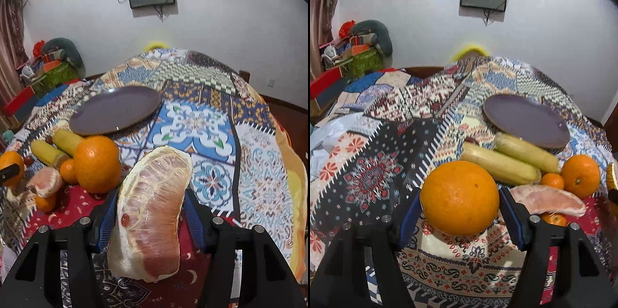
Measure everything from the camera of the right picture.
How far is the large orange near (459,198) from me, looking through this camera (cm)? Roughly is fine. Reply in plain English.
The range from the camera to the large orange near (459,198) is 9 cm.
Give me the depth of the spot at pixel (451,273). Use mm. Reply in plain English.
The spot at pixel (451,273) is at a depth of 101 mm.
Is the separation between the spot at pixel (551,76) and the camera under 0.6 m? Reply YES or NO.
NO
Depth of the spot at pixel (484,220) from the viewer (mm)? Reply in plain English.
The distance between the lens and the spot at pixel (484,220) is 94 mm.
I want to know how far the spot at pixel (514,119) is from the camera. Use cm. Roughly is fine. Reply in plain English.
The range from the camera to the spot at pixel (514,119) is 27 cm.
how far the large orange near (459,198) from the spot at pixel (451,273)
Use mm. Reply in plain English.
The vector from the large orange near (459,198) to the spot at pixel (451,273) has a length of 83 mm.
